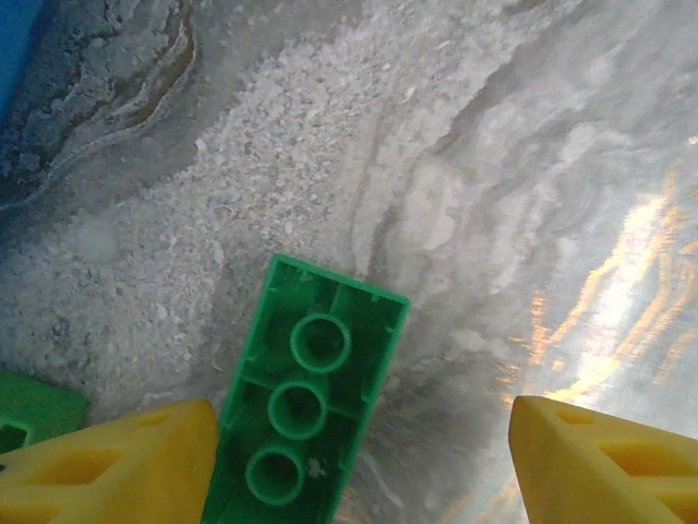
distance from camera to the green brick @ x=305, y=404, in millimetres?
102

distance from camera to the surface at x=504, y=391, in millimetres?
116

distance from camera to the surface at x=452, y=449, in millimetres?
117

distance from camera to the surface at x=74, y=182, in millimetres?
117

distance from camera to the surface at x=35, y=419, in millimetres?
100

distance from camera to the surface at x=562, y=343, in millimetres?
115

